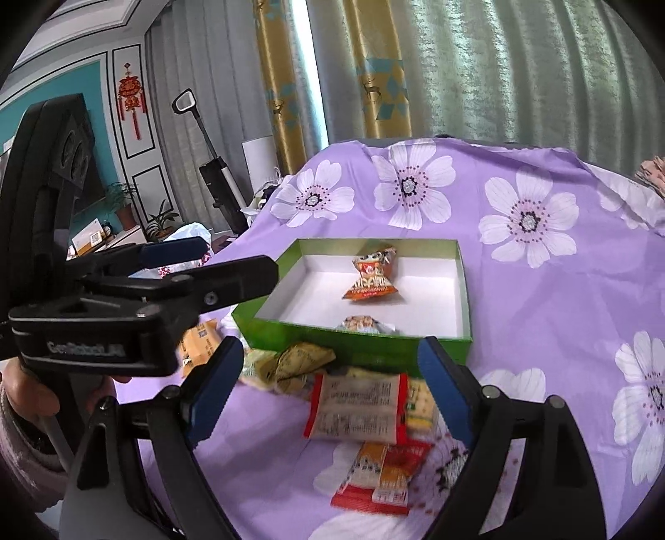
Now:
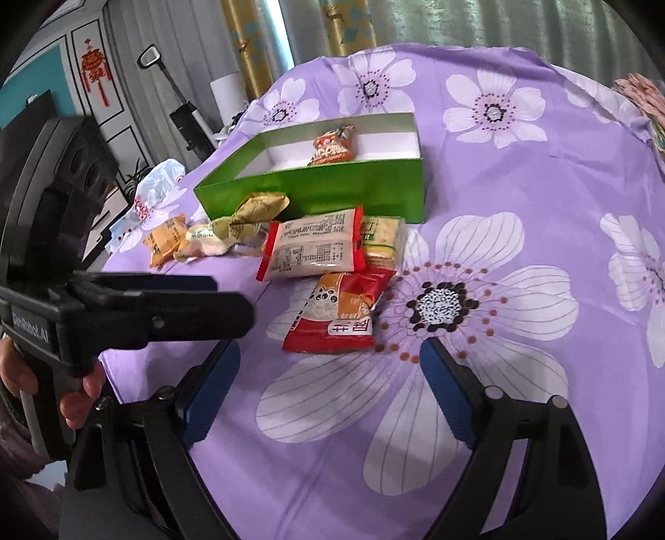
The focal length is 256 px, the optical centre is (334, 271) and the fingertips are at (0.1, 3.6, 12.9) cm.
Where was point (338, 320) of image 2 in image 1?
[380, 488]
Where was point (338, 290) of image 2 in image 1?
[382, 464]
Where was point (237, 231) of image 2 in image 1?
[284, 386]
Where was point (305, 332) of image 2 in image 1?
[351, 495]
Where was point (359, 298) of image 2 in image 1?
[399, 469]
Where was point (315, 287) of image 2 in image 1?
[360, 453]
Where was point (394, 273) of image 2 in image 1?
[430, 447]
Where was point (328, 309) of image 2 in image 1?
[371, 477]
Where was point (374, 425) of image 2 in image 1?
out of view
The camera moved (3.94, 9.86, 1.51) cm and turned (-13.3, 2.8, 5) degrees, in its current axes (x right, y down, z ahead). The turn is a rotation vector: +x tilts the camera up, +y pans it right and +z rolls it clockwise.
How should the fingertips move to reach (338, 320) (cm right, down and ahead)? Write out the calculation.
Match in image 1: (380, 488)
Lens distortion: too large to triangulate
Estimated depth ≈ 16.8 cm
Right of the camera = (x - centre x) * depth / focal length = (338 - 334) * 16.8 / 256 = 0.3 cm
Down from the camera = (y - centre y) * depth / focal length = (320 - 271) * 16.8 / 256 = 3.2 cm
From the fingertips = (right, down, depth) - fingertips = (0.3, 3.2, 16.8) - (0.1, 3.6, 12.9) = (0.2, -0.4, 3.9) cm
Between the fingers? no
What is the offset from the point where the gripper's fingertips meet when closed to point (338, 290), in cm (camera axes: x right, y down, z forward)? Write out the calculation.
Match in image 1: (382, 464)
Lens distortion: too large to triangulate
Estimated depth ≈ 18.0 cm
Right of the camera = (x - centre x) * depth / focal length = (338 - 334) * 18.0 / 256 = 0.3 cm
Down from the camera = (y - centre y) * depth / focal length = (290 - 271) * 18.0 / 256 = 1.3 cm
From the fingertips = (right, down, depth) - fingertips = (0.3, 1.3, 18.0) - (0.1, 3.6, 12.9) = (0.2, -2.3, 5.1) cm
Between the fingers? no
